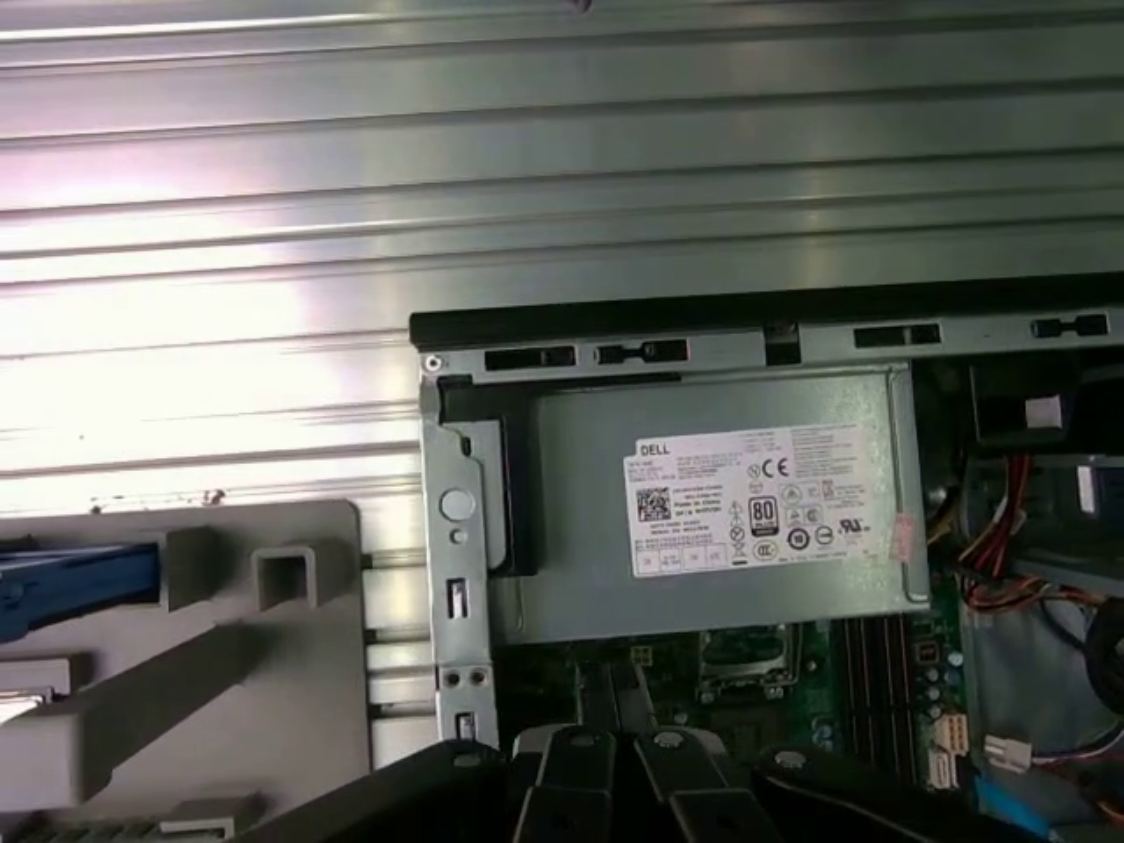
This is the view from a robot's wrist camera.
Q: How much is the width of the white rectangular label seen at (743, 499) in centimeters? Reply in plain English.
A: Looks like 4cm.
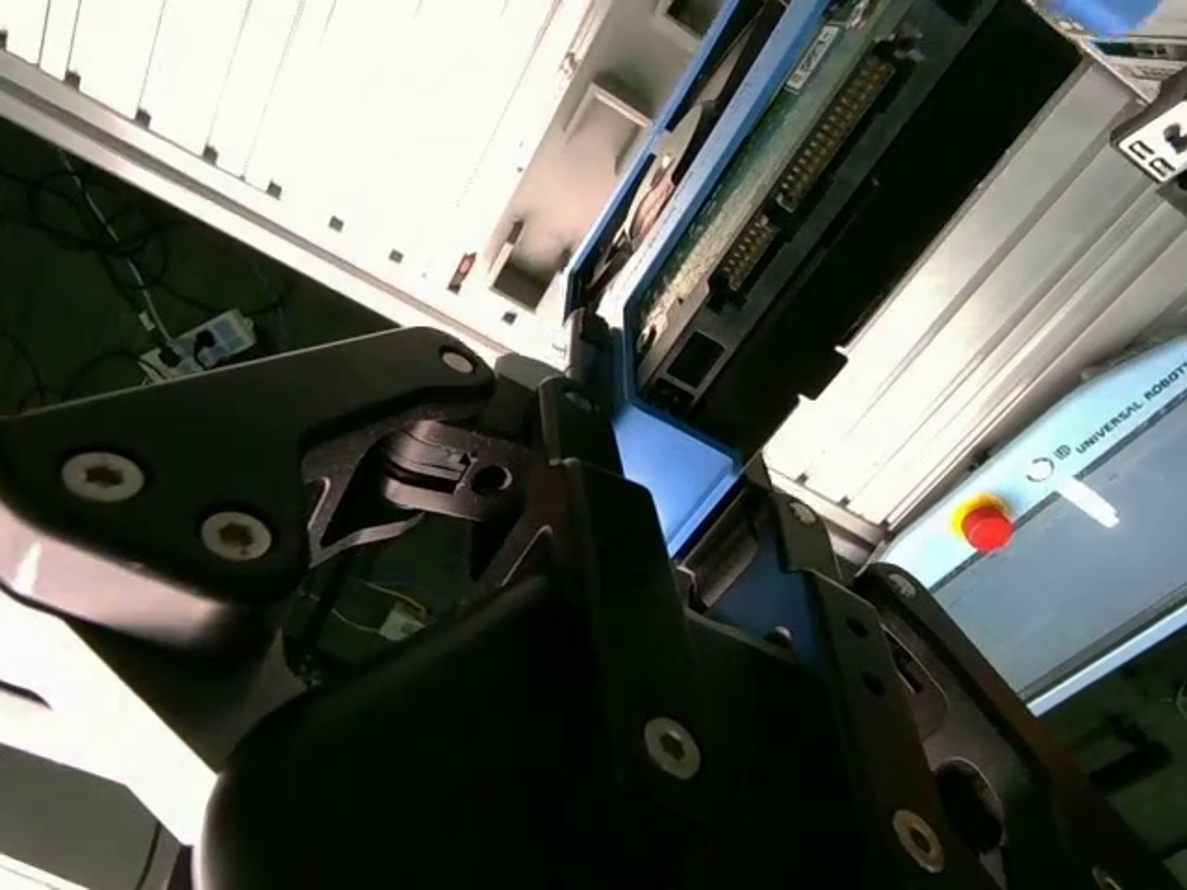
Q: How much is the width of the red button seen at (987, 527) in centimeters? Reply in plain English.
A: Looks like 3cm.
